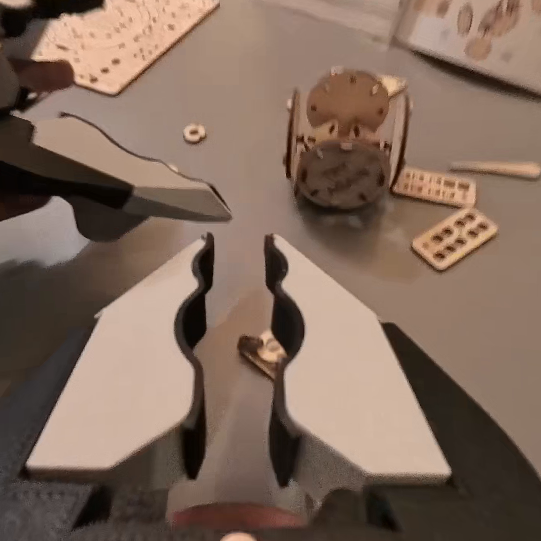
[request] Check if pixel (450, 3) is closer to camera than pixel (22, 418).
[A] Yes
[B] No
[reply] B
[request] Give me the range from the camera to pixel (395, 260).
[A] 25.7 cm
[B] 13.9 cm
[reply] A
[request] Pixel (95, 231) nearer to the lens than pixel (348, 272)?
[A] No
[B] Yes
[reply] B
